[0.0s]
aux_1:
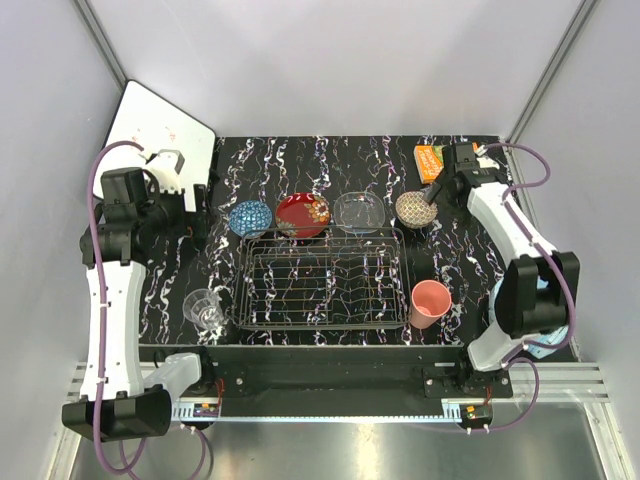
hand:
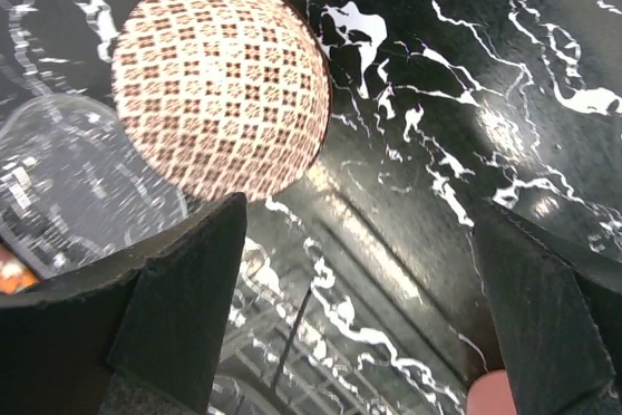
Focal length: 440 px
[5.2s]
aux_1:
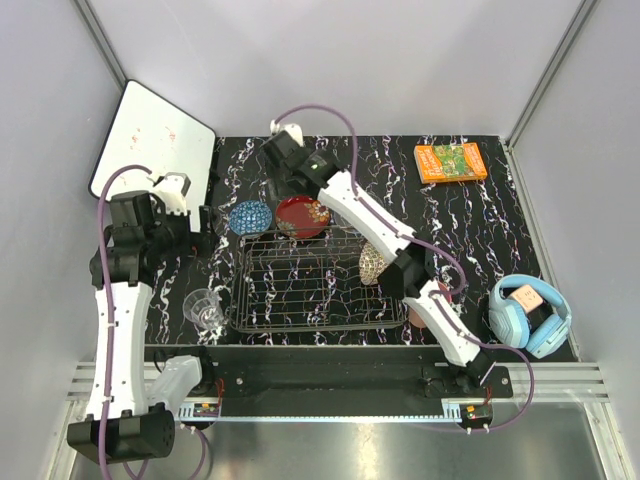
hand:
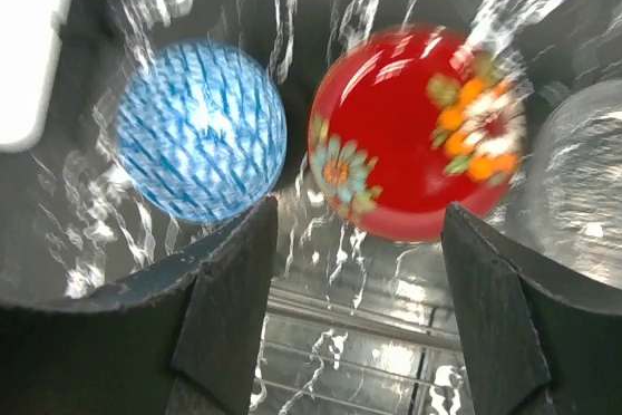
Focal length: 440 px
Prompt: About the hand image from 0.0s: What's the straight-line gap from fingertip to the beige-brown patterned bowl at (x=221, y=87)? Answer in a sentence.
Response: The straight-line distance between the gripper tips and the beige-brown patterned bowl at (x=221, y=87) is 3.8 inches.

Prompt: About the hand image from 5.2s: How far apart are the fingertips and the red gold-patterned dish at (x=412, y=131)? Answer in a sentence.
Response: From the fingertips, the distance to the red gold-patterned dish at (x=412, y=131) comes to 7.5 inches.

